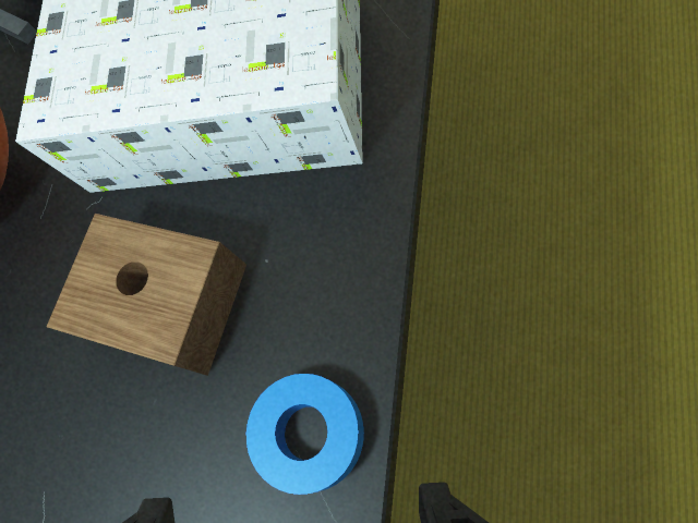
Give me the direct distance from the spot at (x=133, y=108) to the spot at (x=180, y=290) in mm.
118 mm.

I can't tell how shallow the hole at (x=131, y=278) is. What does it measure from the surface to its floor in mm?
28 mm.

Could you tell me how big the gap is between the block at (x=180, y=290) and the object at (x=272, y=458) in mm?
45 mm.

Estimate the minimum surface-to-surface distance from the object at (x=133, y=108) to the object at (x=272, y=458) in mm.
147 mm.

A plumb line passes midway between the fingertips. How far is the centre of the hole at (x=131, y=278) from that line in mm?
202 mm.

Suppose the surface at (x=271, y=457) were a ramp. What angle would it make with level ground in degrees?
0 deg.

